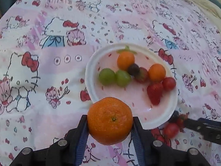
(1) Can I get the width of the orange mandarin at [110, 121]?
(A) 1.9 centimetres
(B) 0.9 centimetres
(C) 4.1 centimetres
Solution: (C) 4.1 centimetres
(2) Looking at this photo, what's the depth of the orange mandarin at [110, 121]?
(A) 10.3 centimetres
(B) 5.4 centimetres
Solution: (A) 10.3 centimetres
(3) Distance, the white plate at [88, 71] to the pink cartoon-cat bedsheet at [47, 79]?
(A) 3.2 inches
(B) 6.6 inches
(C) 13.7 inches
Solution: (A) 3.2 inches
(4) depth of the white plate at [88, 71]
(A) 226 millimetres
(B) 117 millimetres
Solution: (A) 226 millimetres
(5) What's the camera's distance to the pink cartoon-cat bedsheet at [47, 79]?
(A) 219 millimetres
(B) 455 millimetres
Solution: (A) 219 millimetres
